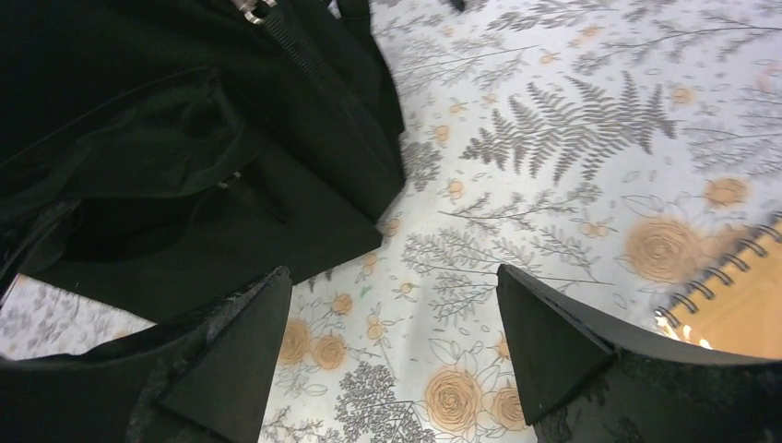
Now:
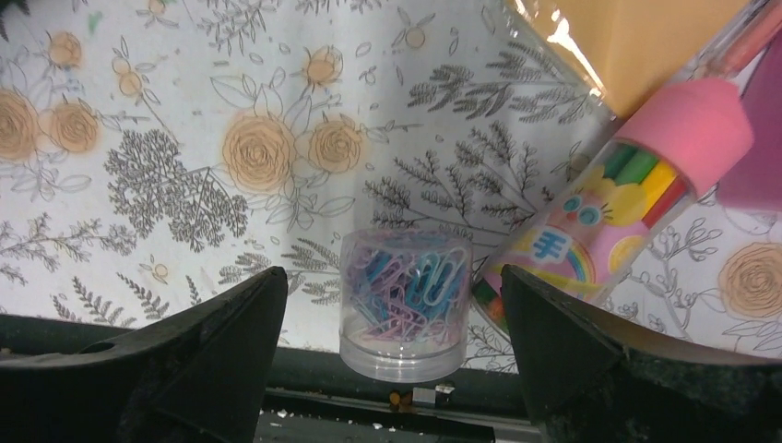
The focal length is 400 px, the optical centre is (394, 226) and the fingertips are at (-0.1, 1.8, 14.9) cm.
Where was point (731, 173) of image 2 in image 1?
out of view
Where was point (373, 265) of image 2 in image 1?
out of view
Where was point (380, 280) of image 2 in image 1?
out of view
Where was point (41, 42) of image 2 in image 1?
[330, 297]
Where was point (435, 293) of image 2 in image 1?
out of view
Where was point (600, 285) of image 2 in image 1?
out of view
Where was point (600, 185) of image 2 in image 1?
out of view
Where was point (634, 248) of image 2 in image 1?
out of view
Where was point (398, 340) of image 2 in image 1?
out of view
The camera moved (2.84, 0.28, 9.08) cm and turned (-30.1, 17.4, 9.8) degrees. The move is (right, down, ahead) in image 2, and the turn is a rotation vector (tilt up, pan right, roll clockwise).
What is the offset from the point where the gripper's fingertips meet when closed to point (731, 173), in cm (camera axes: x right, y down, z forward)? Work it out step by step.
Same point in image 1: out of view, so can't triangulate
Depth by eye ≈ 18.0 cm
Right of the camera ≈ 15.4 cm
Down from the camera ≈ -2.4 cm
Offset = (right, down, depth) − fingertips = (15.4, -2.4, 18.0) − (-0.1, 1.8, 14.9) = (15.5, -4.2, 3.1) cm
Between the fingers? no
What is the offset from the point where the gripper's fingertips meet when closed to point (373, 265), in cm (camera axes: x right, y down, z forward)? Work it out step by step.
Same point in image 1: out of view, so can't triangulate
Depth by eye ≈ 16.1 cm
Right of the camera = (x − centre x) × depth / focal length = (373 − 394) × 16.1 / 400 = -0.8 cm
Down from the camera = (y − centre y) × depth / focal length = (265 − 226) × 16.1 / 400 = 1.6 cm
Offset = (right, down, depth) − fingertips = (-0.8, 1.6, 16.1) − (-0.1, 1.8, 14.9) = (-0.7, -0.2, 1.2) cm
Between the fingers? maybe
